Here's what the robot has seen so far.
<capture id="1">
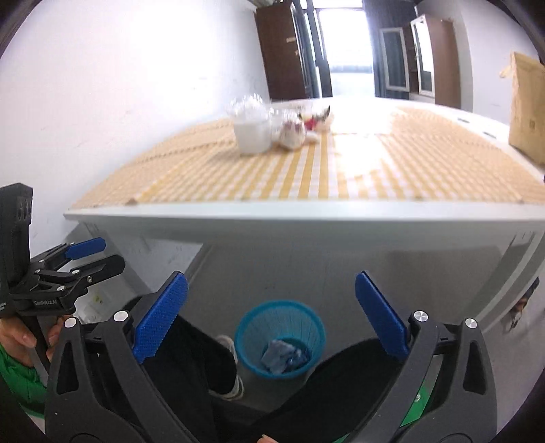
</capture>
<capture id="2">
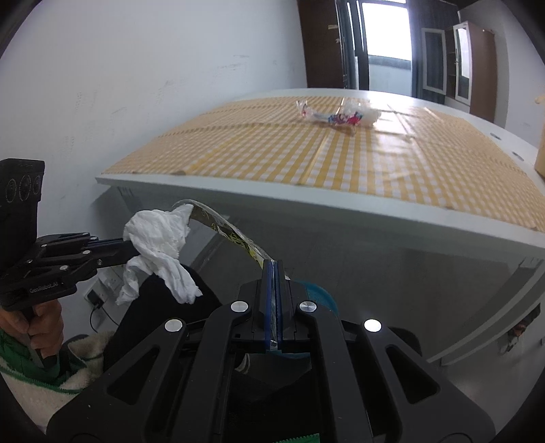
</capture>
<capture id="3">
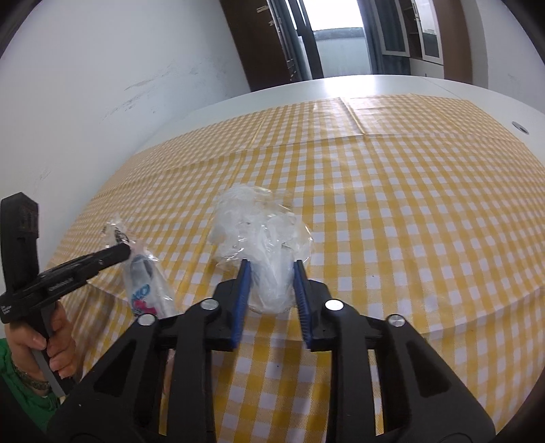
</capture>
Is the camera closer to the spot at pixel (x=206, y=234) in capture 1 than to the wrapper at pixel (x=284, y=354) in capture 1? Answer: Yes
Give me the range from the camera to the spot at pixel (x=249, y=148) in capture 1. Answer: The spot at pixel (x=249, y=148) in capture 1 sits about 35.7 cm away.
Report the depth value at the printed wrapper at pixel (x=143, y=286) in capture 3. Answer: 15.2 cm, roughly.
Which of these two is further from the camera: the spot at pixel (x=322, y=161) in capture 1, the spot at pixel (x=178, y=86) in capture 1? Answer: I think the spot at pixel (x=178, y=86) in capture 1.
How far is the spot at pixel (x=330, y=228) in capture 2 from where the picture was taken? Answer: Maybe 23.4 cm.
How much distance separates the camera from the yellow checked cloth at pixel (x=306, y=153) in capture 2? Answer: I'd say 32.0 cm.
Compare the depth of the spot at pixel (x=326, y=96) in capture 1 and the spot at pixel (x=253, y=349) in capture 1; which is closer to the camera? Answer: The spot at pixel (x=253, y=349) in capture 1, it seems.
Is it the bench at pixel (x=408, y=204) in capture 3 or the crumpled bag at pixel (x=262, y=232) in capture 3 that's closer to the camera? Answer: That would be the crumpled bag.
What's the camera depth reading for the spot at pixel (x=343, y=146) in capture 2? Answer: Maybe 32.8 cm.
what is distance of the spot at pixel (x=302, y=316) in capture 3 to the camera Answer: Close to 8.0 cm.
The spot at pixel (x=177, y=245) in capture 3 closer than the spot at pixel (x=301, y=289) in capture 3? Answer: No
